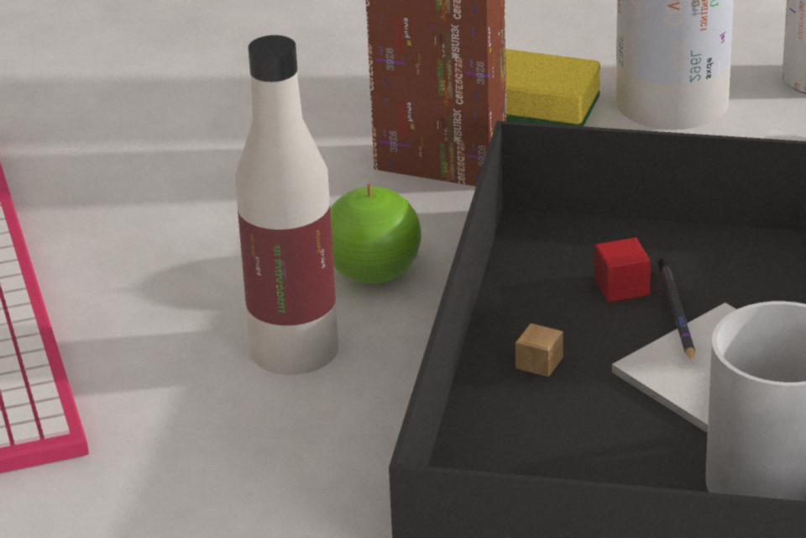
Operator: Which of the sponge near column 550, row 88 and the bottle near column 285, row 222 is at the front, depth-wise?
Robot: bottle
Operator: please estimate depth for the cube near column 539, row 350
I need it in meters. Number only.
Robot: 1.6
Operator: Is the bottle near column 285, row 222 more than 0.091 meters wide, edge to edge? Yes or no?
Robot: No
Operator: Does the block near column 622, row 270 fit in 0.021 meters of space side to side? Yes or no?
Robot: No
